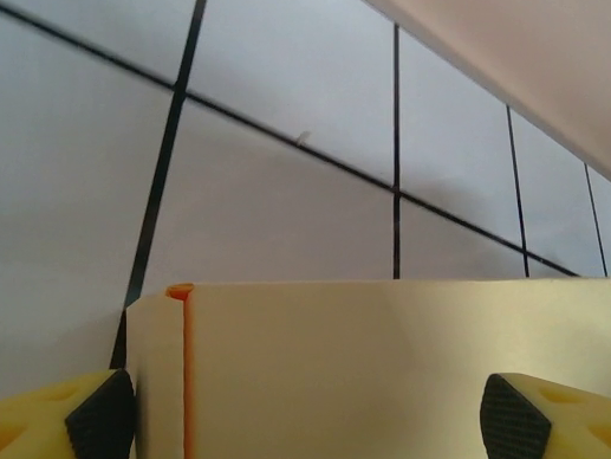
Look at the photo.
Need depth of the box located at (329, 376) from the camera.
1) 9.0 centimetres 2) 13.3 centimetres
1
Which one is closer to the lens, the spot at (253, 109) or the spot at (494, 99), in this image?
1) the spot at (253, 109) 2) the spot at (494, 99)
1
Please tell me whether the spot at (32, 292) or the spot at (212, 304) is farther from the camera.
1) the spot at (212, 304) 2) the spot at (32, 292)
2
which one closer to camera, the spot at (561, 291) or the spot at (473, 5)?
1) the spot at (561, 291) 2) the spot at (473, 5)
1
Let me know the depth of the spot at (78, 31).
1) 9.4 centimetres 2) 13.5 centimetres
2
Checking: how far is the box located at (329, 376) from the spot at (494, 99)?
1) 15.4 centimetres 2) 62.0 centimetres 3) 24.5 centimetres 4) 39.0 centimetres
3
